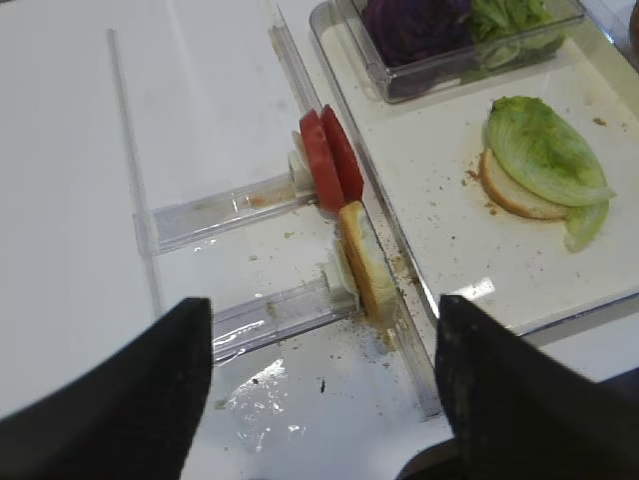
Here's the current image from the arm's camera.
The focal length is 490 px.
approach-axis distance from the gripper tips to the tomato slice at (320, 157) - 24.4cm
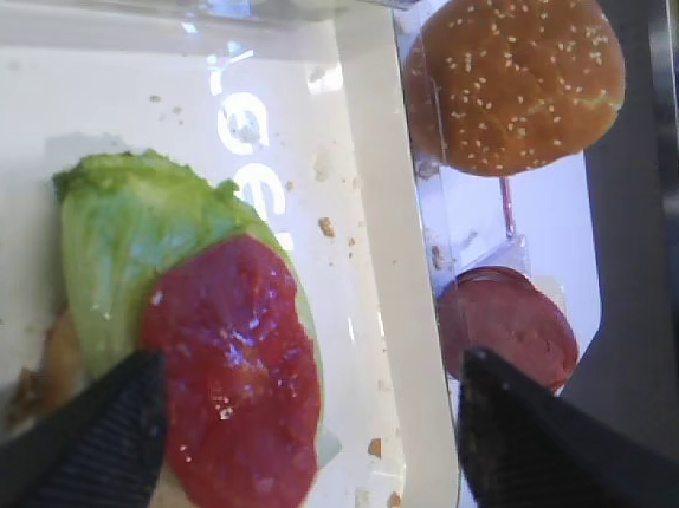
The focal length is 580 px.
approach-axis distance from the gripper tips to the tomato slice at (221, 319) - 2.8cm
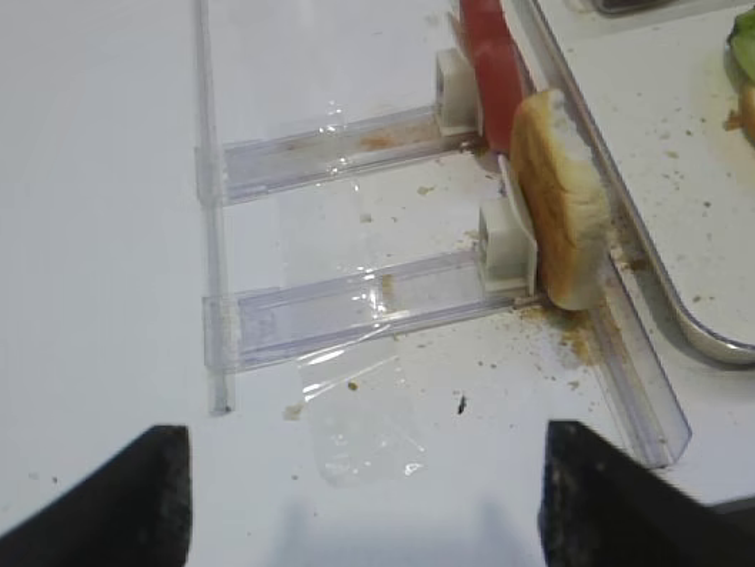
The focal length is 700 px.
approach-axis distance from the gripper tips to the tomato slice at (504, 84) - 22.7cm
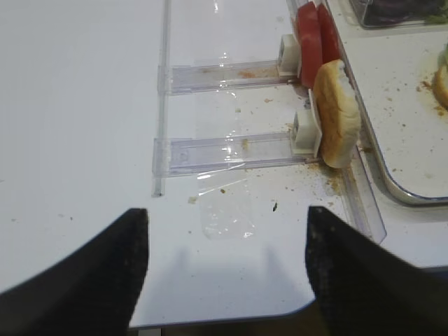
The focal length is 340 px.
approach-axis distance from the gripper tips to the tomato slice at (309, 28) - 23.9cm
